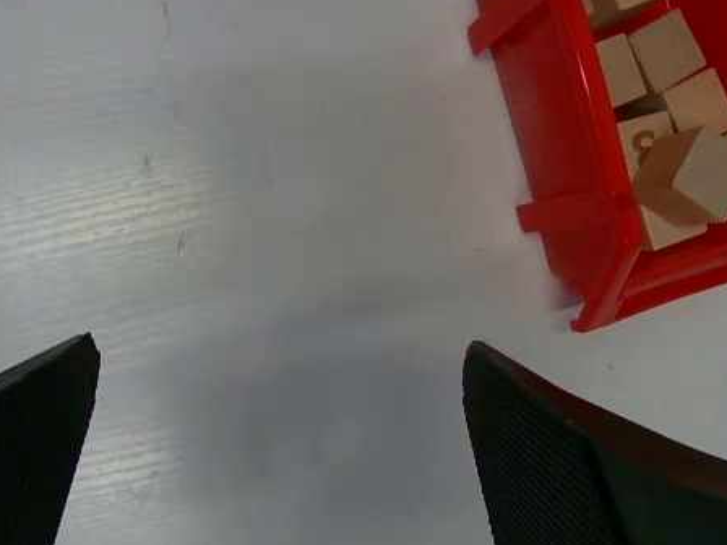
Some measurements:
I want to know how far the wood blocks seen at (669,59) is from pixel (343,148).

15.4 cm.

Farther one, pixel (599,442) or the wood blocks seen at (669,59)?

The wood blocks seen at (669,59).

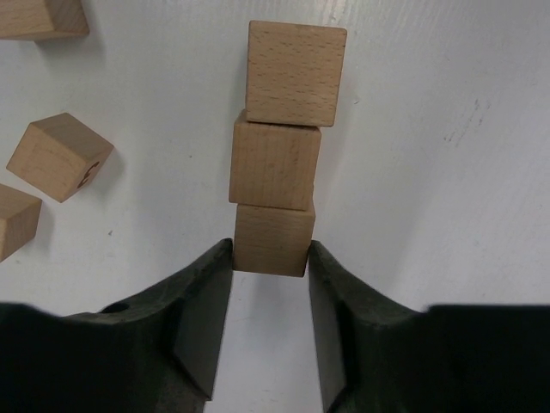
I want to know how far pixel (180,213) is from the end cube seen at (271,240).

9.7 cm.

Farther one, the end cube seen at (271,240) or pixel (535,113)?

Pixel (535,113).

